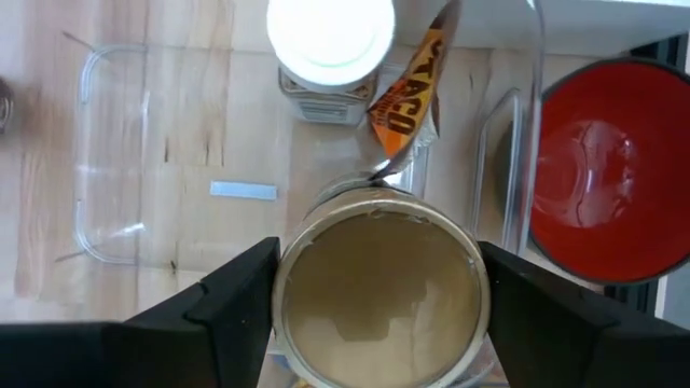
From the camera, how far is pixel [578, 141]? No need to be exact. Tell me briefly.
The depth of pixel [578, 141] is 8 inches.
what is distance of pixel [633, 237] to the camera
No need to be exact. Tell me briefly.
In camera coordinates, pixel [633, 237] has a depth of 7 inches.
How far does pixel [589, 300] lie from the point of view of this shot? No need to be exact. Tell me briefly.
Pixel [589, 300] sits 3 inches from the camera.
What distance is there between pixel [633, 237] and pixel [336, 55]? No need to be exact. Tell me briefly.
The 3D distance between pixel [633, 237] and pixel [336, 55] comes to 7 inches.
